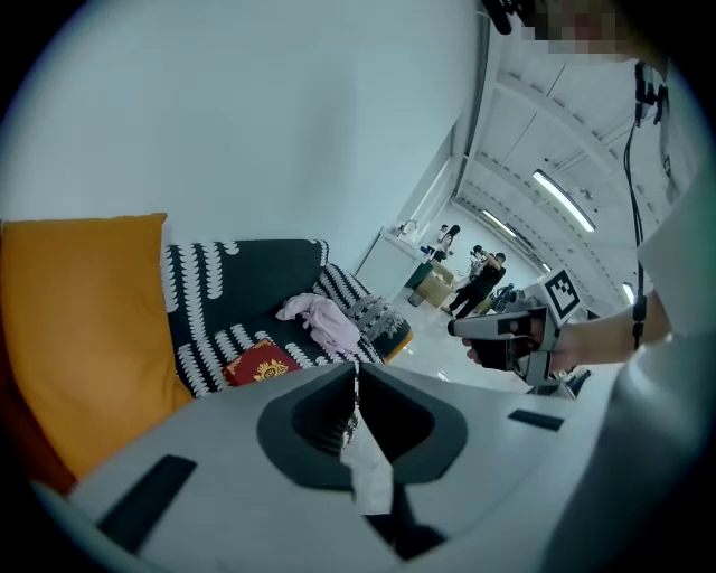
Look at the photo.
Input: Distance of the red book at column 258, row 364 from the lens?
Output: About 0.421 m
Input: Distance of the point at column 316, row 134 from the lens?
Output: About 0.448 m
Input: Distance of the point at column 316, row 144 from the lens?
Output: About 0.478 m
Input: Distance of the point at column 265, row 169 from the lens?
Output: About 0.409 m
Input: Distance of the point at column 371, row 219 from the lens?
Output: About 1.230 m
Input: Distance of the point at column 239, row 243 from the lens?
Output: About 0.473 m
